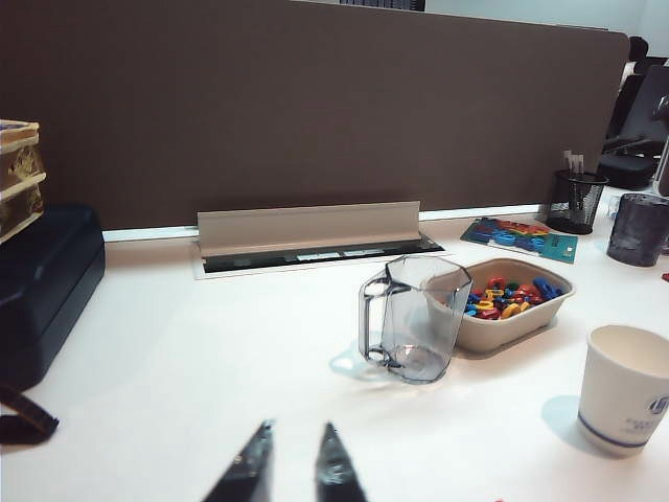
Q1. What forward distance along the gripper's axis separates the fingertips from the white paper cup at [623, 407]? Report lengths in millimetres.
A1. 194

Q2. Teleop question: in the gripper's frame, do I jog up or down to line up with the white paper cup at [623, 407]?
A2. down

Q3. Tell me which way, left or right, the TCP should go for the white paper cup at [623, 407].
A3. right

